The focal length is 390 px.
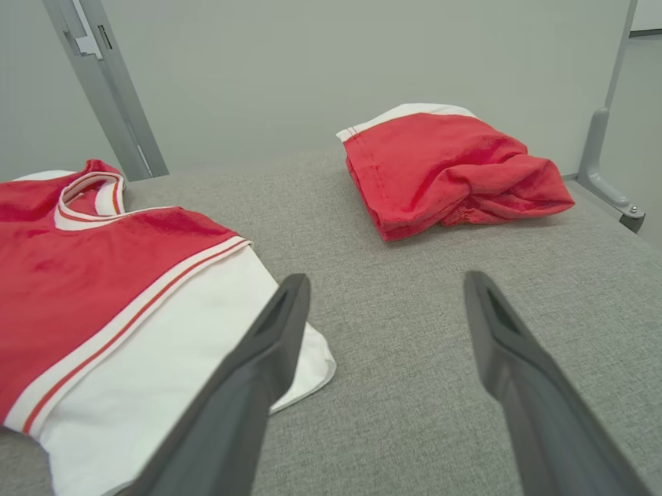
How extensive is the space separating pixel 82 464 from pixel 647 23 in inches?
137.07

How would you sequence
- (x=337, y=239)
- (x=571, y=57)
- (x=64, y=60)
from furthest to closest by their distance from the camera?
(x=571, y=57) → (x=64, y=60) → (x=337, y=239)

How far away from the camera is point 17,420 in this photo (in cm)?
19.6

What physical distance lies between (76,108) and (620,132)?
65.01 inches

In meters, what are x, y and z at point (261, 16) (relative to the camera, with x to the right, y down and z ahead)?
(-0.101, -0.341, 0.581)

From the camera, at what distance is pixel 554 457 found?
0.06 m

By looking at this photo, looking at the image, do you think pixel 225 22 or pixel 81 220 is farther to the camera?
pixel 225 22

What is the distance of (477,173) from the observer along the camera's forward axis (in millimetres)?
276

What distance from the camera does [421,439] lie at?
17.2cm

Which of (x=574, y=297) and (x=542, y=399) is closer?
(x=542, y=399)

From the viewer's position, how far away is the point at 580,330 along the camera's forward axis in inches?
8.16

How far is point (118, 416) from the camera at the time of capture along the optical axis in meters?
0.20

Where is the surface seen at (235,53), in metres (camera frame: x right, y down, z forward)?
(-0.144, -0.294, 0.602)

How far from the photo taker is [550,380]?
0.07 meters

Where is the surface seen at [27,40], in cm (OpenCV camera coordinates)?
(-40.3, -27.7, 53.7)

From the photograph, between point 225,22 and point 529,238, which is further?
point 225,22

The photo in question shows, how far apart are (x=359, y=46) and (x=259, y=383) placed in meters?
0.66

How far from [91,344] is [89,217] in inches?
5.19

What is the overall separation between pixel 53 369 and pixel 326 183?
245 millimetres

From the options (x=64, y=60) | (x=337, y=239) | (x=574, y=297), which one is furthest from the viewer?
(x=64, y=60)

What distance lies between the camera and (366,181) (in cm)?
29.5

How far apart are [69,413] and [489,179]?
0.29 meters

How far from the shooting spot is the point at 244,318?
0.24 metres
